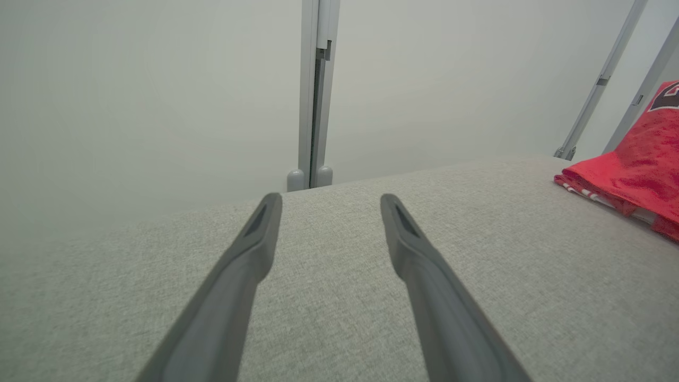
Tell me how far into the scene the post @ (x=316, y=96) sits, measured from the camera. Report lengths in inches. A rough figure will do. 22
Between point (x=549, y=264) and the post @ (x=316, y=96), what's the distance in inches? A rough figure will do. 19
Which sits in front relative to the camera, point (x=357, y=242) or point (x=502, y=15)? point (x=357, y=242)
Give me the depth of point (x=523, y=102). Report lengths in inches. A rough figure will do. 31
